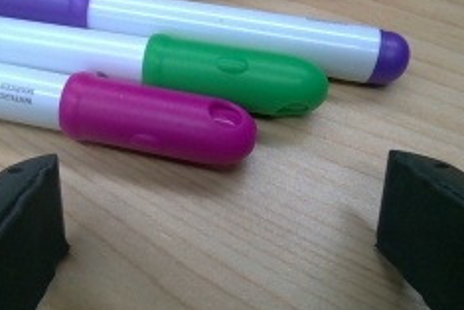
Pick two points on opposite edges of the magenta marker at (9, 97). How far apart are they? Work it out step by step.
True span ≈ 1.4 cm
Endpoints: (5, 119), (15, 67)
Span in the image = √((15 − 5)² + (119 − 67)²) = 53 px
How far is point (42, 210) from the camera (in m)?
0.077
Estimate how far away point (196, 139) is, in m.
0.102
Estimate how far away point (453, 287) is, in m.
0.071
